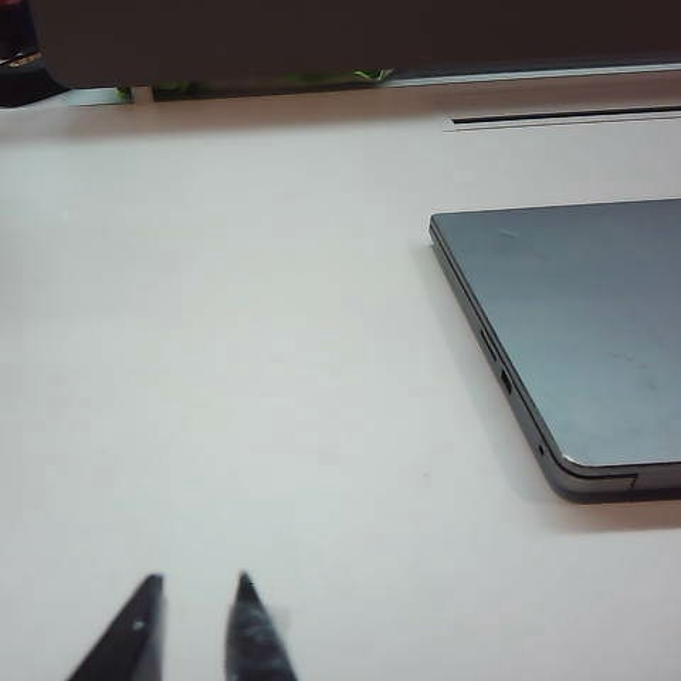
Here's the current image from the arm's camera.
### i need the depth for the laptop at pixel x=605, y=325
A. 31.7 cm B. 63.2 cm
A.

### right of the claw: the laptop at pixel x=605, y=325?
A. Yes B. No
A.

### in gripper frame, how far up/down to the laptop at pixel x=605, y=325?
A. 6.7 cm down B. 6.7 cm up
A.

